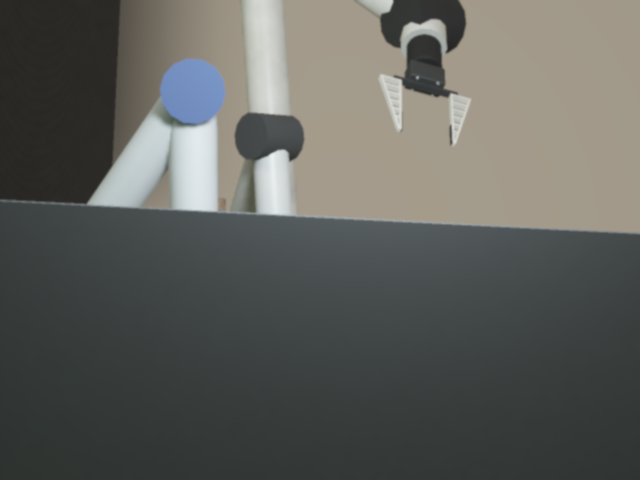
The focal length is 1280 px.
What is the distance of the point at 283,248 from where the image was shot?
1119 millimetres

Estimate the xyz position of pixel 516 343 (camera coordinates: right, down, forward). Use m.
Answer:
(0.178, 0.094, 1.159)

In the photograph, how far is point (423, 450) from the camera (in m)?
1.153

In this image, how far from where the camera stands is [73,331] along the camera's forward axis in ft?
3.595

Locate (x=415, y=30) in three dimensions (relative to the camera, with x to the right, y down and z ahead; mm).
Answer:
(154, -337, 2059)

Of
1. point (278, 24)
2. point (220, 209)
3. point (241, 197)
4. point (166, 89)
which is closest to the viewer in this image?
point (166, 89)

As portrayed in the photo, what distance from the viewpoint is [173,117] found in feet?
5.545

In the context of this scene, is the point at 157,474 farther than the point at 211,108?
No

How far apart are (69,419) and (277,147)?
811 millimetres

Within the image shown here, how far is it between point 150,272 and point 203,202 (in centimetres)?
59.7

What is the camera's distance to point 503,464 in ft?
3.825

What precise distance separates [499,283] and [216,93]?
639mm

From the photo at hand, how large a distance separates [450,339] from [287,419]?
162mm

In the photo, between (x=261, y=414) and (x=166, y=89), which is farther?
(x=166, y=89)

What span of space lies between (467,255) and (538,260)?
66mm

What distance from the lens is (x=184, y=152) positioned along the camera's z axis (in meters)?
1.686

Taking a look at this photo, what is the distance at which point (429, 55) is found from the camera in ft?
6.633

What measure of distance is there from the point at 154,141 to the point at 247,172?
237 millimetres

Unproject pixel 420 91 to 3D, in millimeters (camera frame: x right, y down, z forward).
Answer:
(159, -234, 2020)

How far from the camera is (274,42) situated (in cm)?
218.1

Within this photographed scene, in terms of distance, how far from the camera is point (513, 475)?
1168mm

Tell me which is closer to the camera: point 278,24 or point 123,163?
point 123,163

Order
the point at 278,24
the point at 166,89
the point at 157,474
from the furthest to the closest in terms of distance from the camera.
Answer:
the point at 278,24 > the point at 166,89 > the point at 157,474
